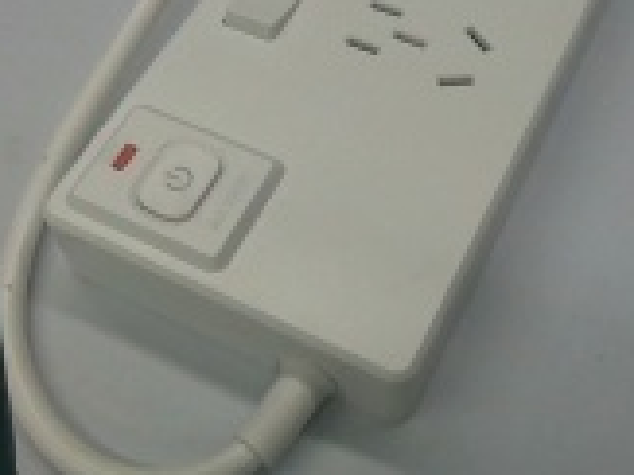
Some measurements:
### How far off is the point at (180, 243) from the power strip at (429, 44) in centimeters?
About 7.5 cm apart.

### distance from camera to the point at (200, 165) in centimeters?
Roughly 17.9 cm from the viewpoint.

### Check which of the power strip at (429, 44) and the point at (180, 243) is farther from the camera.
The power strip at (429, 44) sits farther back.

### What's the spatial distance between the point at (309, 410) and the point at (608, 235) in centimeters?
Around 8.3 cm, point to point.

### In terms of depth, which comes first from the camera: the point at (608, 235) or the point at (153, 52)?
The point at (608, 235) is closest.

